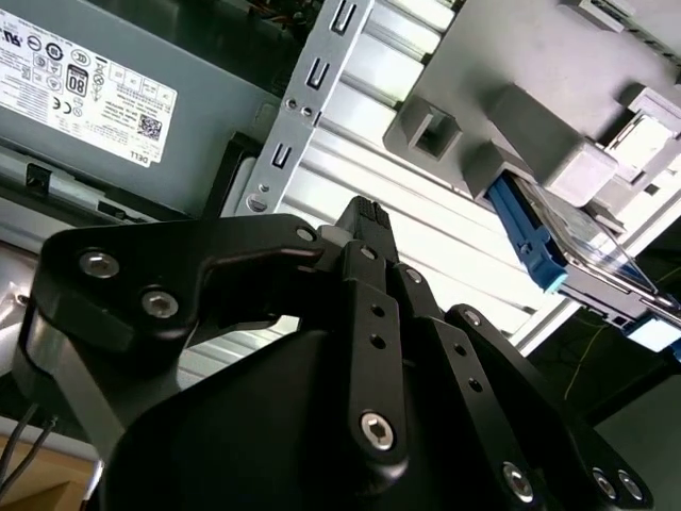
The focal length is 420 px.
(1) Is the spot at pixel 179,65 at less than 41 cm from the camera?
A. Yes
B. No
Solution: A. Yes
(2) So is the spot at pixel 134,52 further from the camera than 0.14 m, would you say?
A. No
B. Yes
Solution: B. Yes
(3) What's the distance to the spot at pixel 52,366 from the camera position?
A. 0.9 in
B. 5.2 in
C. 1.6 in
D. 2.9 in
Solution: D. 2.9 in
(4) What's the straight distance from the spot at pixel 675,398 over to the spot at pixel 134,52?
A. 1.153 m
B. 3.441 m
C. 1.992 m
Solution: C. 1.992 m
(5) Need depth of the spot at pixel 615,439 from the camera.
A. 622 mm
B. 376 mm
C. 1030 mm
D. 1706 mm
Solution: D. 1706 mm
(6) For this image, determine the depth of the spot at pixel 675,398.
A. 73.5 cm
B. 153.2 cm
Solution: B. 153.2 cm
